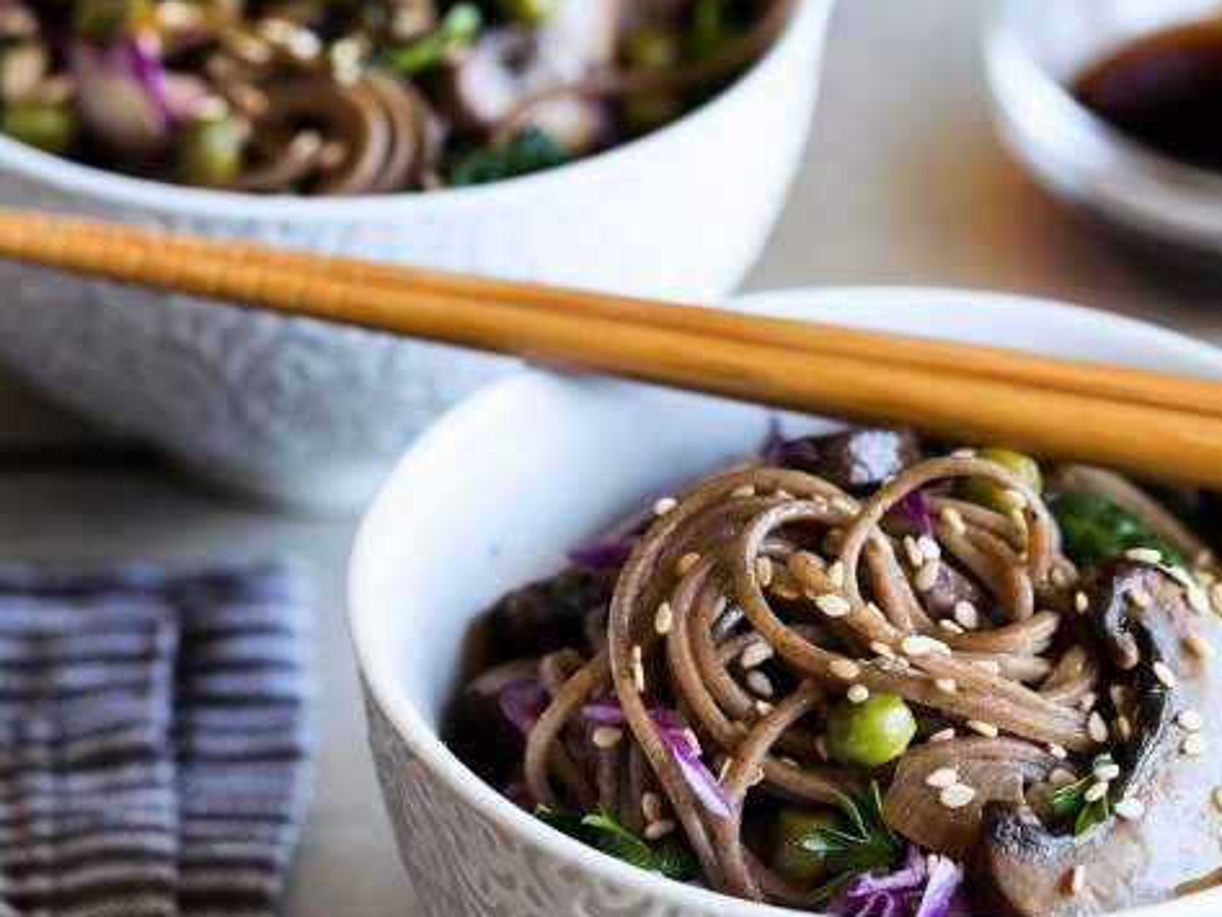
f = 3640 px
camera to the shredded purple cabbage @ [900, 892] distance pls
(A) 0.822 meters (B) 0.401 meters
B
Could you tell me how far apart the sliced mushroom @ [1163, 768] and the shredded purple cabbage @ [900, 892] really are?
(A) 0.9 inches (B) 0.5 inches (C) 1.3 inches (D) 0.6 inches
C
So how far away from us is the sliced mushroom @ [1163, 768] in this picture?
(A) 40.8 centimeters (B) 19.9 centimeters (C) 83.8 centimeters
A
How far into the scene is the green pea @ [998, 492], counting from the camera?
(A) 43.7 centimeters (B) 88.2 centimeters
A
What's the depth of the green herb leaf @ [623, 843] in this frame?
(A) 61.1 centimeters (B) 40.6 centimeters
B
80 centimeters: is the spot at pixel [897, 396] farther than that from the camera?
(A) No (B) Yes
A
